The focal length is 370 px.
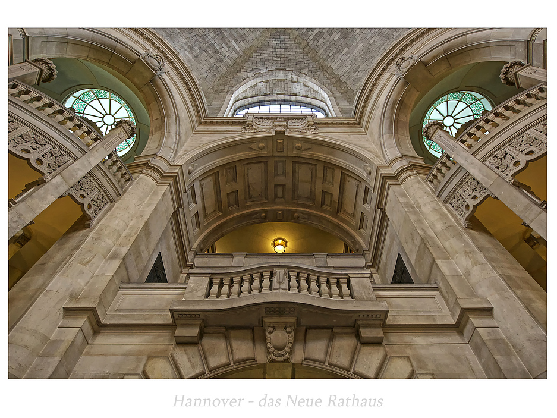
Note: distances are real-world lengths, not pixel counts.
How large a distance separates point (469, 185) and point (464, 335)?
314cm

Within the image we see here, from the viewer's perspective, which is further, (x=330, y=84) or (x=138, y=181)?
(x=330, y=84)

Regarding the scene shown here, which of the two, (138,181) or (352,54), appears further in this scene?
(352,54)

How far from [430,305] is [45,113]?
7.99 m

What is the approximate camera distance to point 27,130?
6485 millimetres

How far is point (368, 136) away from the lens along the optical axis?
1160 cm

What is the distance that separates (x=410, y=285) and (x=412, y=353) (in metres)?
1.58

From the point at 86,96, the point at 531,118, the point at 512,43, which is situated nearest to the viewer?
the point at 531,118

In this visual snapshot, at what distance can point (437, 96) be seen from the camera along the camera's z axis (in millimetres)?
12271

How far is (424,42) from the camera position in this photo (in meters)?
10.9

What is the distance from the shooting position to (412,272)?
834 centimetres

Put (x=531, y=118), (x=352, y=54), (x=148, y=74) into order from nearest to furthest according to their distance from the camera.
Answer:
(x=531, y=118), (x=148, y=74), (x=352, y=54)

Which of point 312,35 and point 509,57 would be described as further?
point 312,35

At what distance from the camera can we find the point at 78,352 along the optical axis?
5325mm

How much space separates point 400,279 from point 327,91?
1124cm

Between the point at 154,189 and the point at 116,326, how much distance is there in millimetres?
3662

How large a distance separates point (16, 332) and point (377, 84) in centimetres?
1117

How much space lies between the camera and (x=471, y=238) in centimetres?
705

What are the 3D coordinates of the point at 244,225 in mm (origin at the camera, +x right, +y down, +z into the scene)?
(-1275, 615, 13575)

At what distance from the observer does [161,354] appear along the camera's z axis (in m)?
5.59

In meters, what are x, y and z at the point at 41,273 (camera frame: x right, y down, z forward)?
(-3.98, 1.09, 6.16)

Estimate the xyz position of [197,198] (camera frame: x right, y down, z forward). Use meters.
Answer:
(-2.53, -0.31, 11.38)

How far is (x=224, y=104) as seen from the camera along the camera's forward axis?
54.4ft
